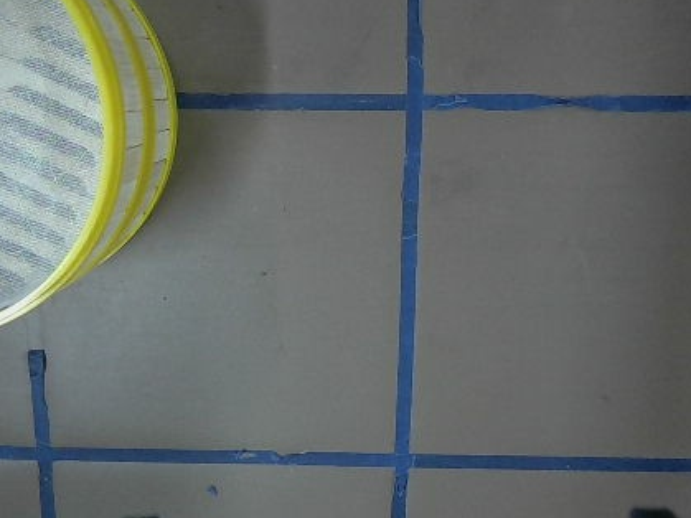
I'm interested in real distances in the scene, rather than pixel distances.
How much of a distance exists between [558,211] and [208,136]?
0.732ft

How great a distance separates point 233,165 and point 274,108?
0.044 m

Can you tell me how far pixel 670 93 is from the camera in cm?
46.4

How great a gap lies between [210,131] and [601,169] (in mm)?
243

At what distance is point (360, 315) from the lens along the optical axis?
1.641 ft

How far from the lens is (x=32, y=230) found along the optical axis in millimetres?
403

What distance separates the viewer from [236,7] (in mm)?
460

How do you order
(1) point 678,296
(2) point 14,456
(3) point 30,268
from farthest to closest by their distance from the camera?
(2) point 14,456
(1) point 678,296
(3) point 30,268

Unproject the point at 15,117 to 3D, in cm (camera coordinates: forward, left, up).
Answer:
(39.1, 17.0, 7.3)

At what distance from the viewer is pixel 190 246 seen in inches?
19.38

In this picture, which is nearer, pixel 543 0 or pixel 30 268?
pixel 30 268

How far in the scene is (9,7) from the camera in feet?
1.243

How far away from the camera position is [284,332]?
50.4 centimetres

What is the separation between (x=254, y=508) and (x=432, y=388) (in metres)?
0.150

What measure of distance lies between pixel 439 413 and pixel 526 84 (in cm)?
21.9

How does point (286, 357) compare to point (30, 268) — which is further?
point (286, 357)

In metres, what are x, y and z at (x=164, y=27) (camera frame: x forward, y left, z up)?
(0.463, 0.110, 0.141)

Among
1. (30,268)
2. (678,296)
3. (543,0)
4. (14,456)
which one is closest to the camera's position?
(30,268)

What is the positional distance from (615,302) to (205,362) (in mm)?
270

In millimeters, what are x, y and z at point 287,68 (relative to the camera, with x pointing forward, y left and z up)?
(467, 35, 116)

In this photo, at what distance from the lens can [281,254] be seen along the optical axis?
1.616 ft

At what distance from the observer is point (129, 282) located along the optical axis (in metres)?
0.498

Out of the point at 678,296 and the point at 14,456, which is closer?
the point at 678,296
